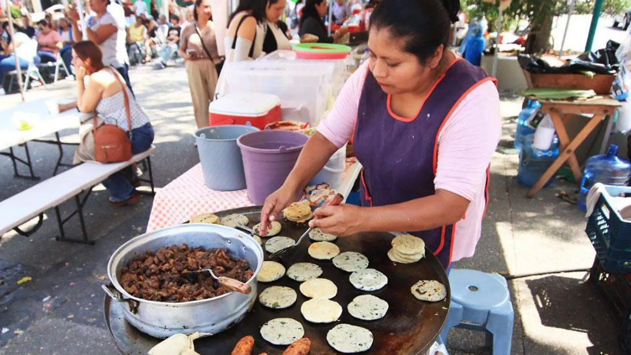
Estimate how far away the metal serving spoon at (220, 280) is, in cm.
129.4
